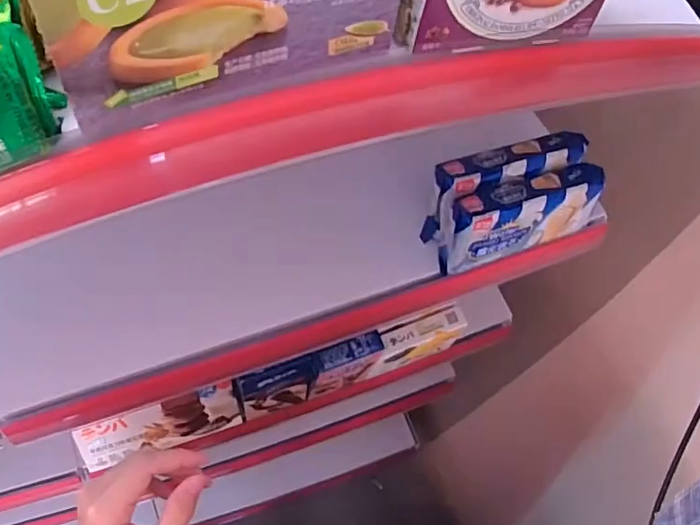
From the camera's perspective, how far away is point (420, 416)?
1.513 m

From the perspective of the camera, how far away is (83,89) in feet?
0.648

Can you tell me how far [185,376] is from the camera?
502mm

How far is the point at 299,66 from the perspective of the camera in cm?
24.5

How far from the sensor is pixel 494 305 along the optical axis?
870mm

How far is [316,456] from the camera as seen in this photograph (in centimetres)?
137.6

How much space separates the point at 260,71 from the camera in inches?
9.33

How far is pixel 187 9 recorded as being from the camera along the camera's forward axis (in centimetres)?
19.1
